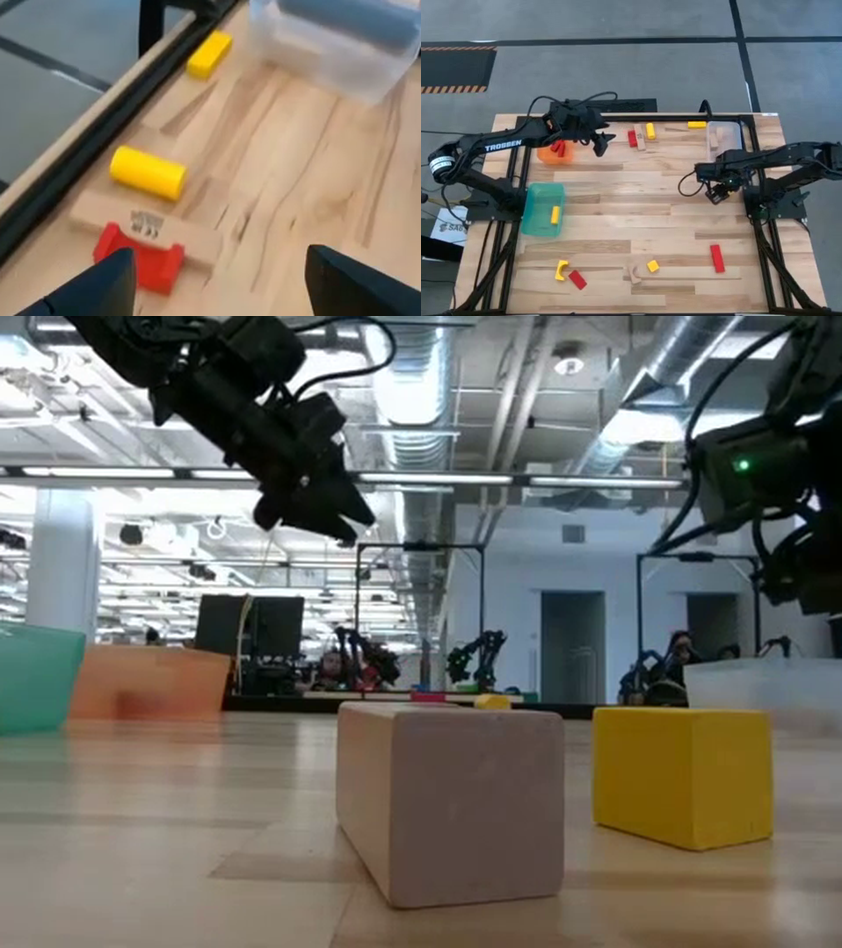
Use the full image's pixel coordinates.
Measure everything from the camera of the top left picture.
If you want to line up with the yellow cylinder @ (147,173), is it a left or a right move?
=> The answer is left.
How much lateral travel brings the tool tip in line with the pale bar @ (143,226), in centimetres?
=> About 4.2 centimetres left.
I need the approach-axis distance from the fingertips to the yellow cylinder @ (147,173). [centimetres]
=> Estimated 23.0 centimetres.
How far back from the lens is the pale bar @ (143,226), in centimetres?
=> About 32.0 centimetres.
